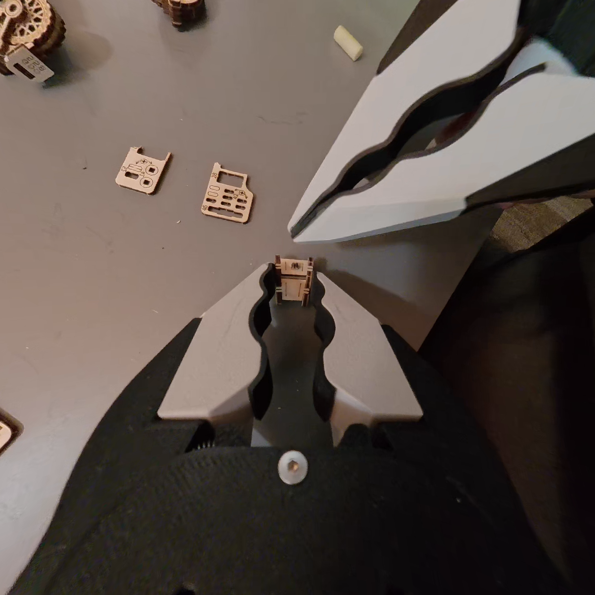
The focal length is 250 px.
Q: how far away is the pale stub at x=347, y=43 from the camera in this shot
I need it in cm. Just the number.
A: 19.8
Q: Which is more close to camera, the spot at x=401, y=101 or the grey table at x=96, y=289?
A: spot at x=401, y=101
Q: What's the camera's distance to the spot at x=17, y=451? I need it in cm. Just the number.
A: 11.4
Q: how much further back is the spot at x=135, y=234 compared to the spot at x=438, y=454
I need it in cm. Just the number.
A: 8.9
